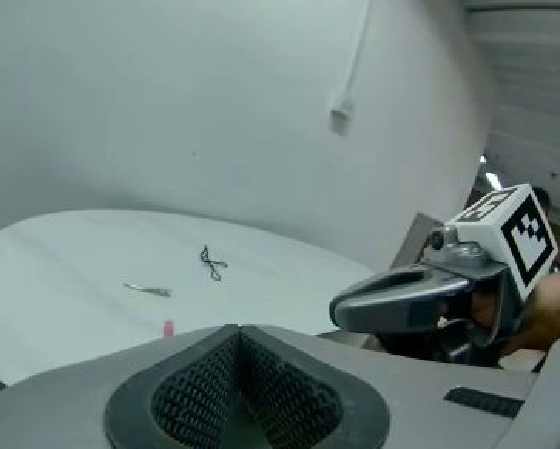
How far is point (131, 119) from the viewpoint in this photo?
22.59 inches

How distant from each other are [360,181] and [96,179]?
44.96 inches

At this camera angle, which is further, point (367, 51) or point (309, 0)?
point (367, 51)

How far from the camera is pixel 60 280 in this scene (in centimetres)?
28.8

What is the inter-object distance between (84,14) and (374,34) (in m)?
1.146

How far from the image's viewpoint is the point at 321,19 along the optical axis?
736 mm

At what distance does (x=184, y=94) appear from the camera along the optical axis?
62.6 cm

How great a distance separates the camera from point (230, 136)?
0.760 meters

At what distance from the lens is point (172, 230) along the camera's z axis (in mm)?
636

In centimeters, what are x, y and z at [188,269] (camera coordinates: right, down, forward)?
(-20.6, 10.6, 50.3)

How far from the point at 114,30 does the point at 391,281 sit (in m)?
0.870

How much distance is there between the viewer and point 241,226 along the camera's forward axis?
90.4 centimetres

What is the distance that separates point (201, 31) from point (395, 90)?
97.0 centimetres

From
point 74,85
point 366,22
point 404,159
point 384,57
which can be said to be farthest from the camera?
point 404,159

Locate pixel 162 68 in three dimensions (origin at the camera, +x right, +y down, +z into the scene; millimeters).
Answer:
(-339, -479, 560)

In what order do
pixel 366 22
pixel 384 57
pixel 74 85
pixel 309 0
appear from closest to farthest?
1. pixel 74 85
2. pixel 309 0
3. pixel 366 22
4. pixel 384 57

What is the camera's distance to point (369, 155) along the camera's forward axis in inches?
44.41

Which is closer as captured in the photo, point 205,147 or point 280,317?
point 280,317

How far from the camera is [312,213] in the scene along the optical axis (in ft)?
3.570

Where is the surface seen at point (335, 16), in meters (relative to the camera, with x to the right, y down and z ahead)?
(0.265, -0.832, 0.756)

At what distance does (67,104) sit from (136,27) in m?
0.316

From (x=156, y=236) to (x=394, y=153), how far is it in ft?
4.055

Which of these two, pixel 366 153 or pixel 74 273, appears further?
pixel 366 153
